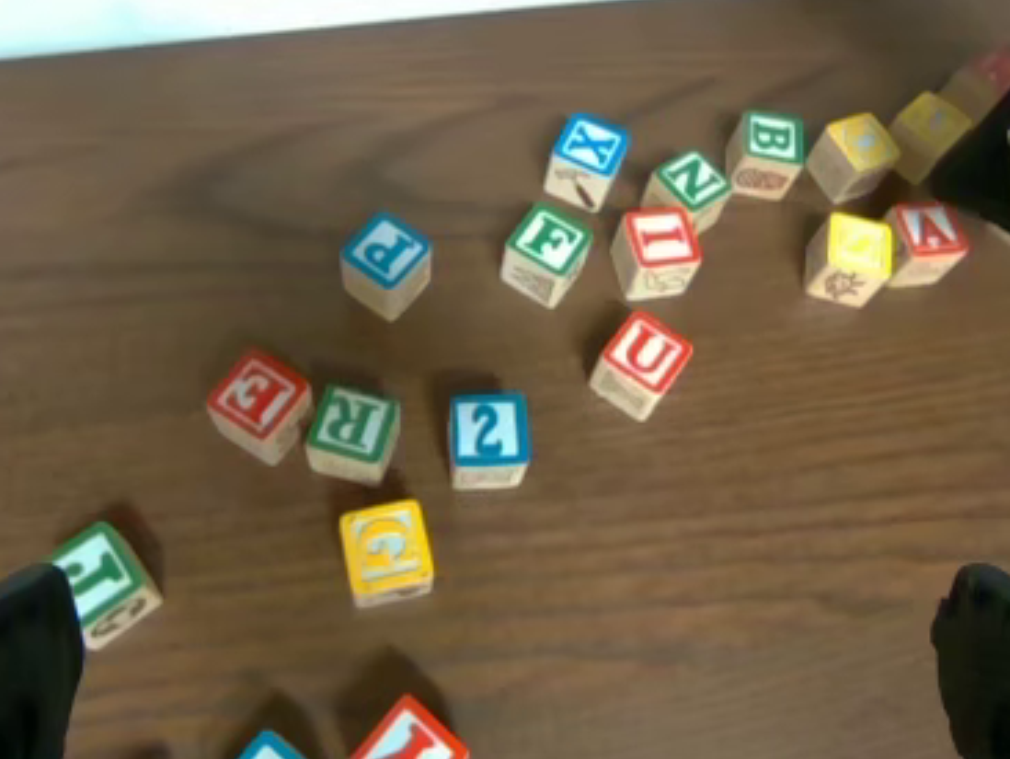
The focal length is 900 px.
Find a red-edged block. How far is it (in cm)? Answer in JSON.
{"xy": [258, 407], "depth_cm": 35.1}
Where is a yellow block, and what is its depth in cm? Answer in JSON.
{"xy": [387, 547], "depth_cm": 32.9}
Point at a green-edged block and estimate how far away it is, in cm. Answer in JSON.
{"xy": [357, 415], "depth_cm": 35.4}
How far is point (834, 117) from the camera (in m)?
0.49
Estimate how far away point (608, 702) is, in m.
0.34
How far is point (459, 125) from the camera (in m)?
0.47
